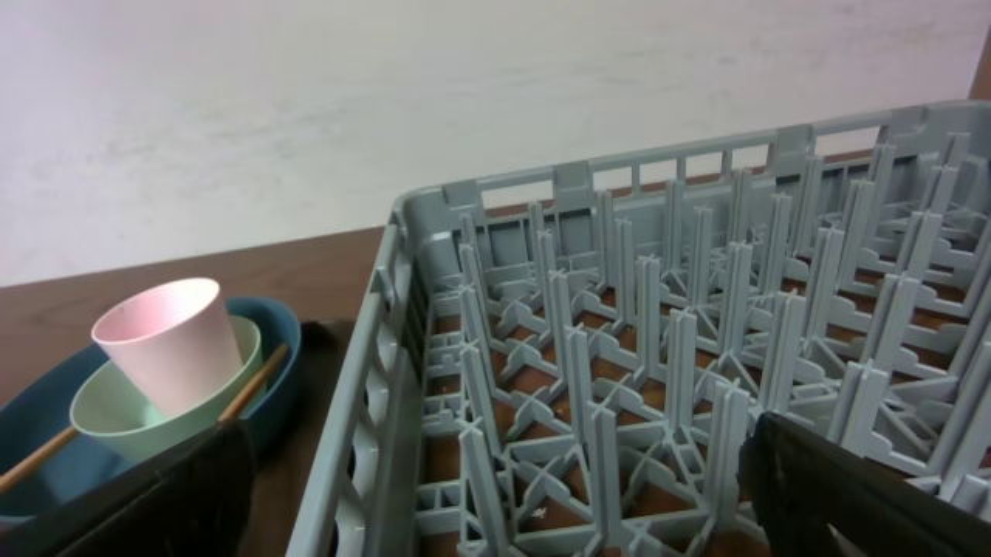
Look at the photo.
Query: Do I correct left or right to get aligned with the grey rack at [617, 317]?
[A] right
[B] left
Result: A
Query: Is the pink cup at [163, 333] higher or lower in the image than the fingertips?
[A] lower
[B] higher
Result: B
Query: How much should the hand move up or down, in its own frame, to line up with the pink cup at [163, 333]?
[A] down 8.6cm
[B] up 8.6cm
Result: A
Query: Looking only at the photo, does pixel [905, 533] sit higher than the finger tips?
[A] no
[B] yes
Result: A
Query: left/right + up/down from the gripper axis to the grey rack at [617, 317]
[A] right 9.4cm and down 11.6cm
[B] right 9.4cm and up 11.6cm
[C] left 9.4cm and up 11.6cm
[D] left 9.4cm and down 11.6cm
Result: A
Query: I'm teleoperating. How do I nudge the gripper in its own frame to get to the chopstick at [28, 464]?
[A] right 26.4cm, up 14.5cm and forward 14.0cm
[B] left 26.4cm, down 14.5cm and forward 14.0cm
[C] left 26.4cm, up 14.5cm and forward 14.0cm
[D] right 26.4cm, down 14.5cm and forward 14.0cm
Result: B
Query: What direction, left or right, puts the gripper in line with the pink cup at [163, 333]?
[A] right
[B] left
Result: B
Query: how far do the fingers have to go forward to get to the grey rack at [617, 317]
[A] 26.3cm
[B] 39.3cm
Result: A
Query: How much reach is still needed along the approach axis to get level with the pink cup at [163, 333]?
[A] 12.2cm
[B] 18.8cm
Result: B
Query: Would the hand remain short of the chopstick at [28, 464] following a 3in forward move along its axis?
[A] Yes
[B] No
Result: A
